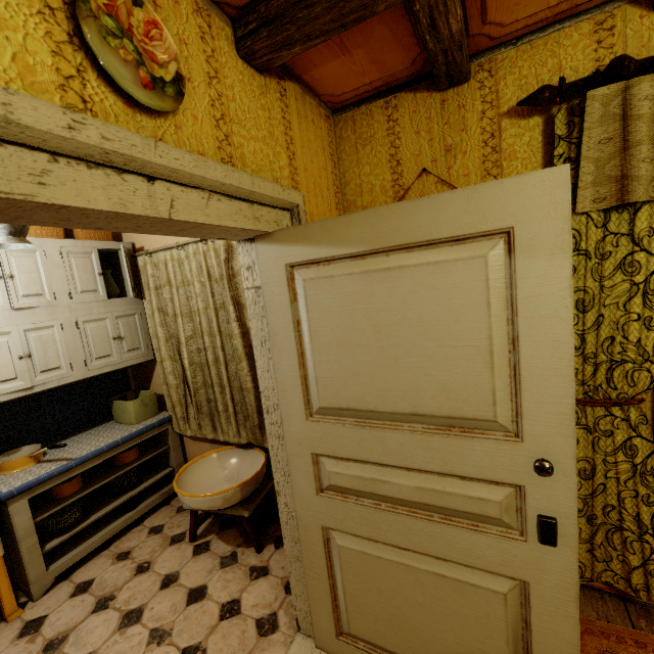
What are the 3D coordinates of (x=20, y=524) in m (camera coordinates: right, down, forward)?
(-2.02, 1.31, 2.16)

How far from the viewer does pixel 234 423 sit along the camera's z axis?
276 cm

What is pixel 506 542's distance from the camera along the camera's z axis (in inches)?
45.4

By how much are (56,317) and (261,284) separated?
2090 mm

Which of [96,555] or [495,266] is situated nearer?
[495,266]

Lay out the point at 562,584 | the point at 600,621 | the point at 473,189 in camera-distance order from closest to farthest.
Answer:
the point at 473,189, the point at 562,584, the point at 600,621

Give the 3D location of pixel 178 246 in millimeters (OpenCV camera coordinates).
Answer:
(-1234, -666, 2715)

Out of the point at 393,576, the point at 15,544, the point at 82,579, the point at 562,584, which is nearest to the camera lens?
the point at 562,584

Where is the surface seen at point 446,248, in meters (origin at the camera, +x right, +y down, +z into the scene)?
(0.40, -0.26, 1.09)

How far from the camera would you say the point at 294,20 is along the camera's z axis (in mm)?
1157

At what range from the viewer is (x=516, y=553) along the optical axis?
1.14 meters

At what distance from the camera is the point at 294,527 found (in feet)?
5.42

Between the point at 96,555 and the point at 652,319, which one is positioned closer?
the point at 652,319

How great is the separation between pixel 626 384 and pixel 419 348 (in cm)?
111

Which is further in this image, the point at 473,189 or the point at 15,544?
the point at 15,544

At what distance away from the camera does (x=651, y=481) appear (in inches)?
61.0

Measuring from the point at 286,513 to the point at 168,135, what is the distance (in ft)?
5.55

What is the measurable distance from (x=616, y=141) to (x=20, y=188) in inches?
77.9

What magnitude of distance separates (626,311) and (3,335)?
364 cm

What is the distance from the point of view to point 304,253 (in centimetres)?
132

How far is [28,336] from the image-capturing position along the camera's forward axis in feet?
7.72

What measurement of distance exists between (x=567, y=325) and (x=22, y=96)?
4.60 feet

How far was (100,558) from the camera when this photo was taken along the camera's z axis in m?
2.53
